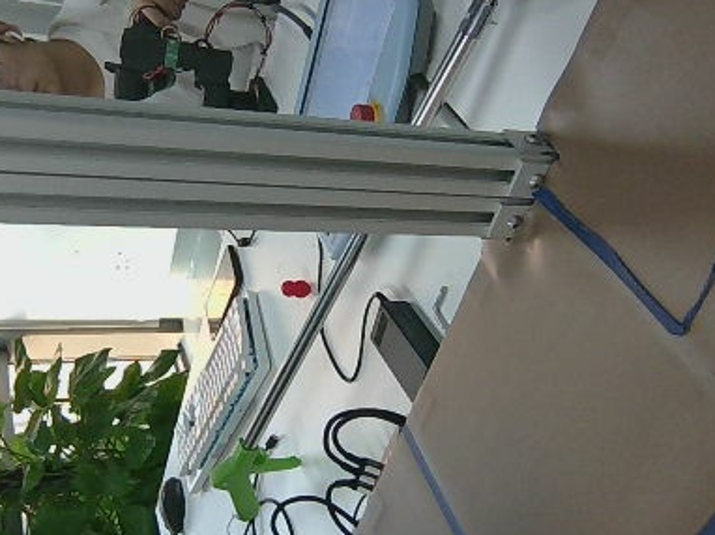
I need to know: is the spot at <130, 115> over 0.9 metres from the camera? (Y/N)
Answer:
N
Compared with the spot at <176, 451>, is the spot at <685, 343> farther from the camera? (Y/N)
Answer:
N
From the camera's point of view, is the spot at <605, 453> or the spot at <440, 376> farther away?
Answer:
spot at <440, 376>
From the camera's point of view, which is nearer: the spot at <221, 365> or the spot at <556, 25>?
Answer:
spot at <556, 25>
